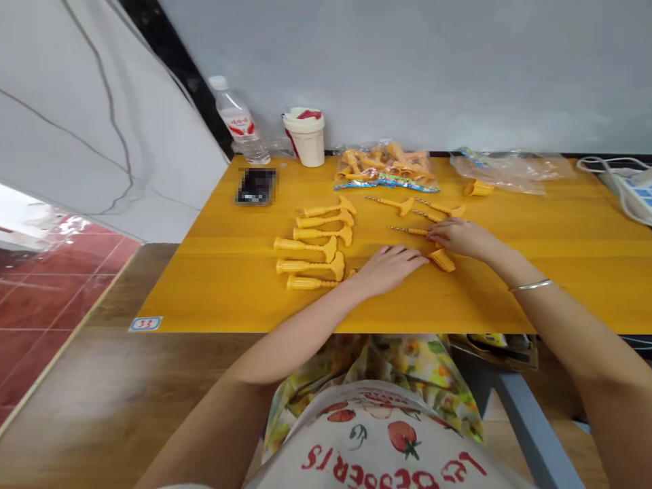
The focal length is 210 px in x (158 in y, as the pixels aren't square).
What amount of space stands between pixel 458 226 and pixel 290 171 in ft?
1.53

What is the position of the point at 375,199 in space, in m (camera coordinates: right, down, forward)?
(0.116, -0.138, 0.488)

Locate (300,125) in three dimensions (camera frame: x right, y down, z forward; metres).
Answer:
(-0.052, -0.336, 0.467)

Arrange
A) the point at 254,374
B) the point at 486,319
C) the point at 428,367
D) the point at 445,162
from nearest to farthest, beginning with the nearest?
the point at 254,374, the point at 486,319, the point at 428,367, the point at 445,162

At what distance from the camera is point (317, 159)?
1.845ft

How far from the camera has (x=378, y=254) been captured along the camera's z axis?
35.4 cm

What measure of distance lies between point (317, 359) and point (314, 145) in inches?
25.29

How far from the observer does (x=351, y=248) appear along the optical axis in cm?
42.7

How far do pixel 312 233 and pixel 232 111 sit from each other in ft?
1.22

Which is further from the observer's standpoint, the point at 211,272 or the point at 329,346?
the point at 329,346

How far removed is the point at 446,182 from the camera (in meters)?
0.52

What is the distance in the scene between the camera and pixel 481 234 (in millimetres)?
308

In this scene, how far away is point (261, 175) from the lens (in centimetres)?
68.7

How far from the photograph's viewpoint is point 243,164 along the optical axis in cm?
60.7

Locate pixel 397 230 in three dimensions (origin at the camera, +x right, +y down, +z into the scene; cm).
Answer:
(15.2, -3.9, 43.4)

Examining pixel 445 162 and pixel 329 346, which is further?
pixel 445 162

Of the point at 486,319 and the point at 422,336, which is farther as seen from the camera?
the point at 422,336

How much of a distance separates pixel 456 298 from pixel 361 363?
26.9cm

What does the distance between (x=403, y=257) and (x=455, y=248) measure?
94mm

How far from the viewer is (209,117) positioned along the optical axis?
1.768ft

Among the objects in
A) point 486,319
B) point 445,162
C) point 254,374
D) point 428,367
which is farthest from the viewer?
point 445,162

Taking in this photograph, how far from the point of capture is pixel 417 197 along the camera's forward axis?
0.48m

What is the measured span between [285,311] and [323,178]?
1.395 feet
